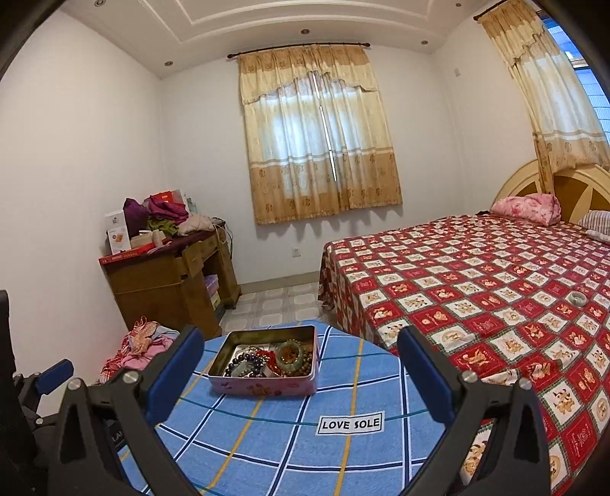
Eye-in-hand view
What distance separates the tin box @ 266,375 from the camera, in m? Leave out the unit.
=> 0.378
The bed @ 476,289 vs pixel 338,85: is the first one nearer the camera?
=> Yes
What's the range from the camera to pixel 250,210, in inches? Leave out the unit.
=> 87.5
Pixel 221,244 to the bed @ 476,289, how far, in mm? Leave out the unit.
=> 1935
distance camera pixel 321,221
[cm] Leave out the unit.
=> 228.9
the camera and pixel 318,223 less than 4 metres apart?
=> Yes
